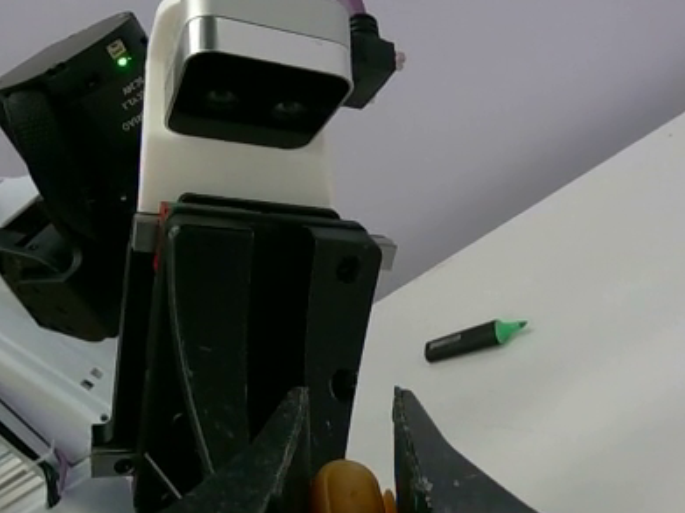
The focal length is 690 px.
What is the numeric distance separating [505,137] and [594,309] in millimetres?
280

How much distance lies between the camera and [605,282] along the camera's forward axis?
60.6 centimetres

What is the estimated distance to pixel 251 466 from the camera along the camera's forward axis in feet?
0.323

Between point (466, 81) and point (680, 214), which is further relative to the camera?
point (466, 81)

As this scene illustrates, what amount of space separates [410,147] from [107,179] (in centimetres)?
55.5

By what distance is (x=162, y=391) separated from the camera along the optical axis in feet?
0.638

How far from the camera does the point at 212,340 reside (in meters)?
0.177

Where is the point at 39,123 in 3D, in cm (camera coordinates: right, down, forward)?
(-10.3, -4.5, 23.9)

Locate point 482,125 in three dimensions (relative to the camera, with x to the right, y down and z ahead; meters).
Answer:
(0.159, -0.147, 0.785)

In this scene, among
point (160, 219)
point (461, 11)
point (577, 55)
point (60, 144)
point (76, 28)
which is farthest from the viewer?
point (577, 55)

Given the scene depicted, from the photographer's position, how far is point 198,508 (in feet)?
0.264

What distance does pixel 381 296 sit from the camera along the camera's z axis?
0.816 metres

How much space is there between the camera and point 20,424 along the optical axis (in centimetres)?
74.2

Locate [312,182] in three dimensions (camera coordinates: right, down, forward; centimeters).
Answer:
(-0.9, -2.2, 20.7)

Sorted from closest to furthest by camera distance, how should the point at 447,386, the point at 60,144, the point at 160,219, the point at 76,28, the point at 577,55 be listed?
1. the point at 160,219
2. the point at 60,144
3. the point at 447,386
4. the point at 76,28
5. the point at 577,55

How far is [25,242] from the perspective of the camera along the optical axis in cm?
31.4

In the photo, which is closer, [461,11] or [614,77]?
[461,11]

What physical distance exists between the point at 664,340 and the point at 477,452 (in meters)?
0.169

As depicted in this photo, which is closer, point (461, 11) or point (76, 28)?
point (76, 28)

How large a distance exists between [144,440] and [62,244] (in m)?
0.128

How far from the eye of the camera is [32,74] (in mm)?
234

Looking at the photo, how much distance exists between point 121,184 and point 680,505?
37.6 cm

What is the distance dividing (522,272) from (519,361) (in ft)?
0.415
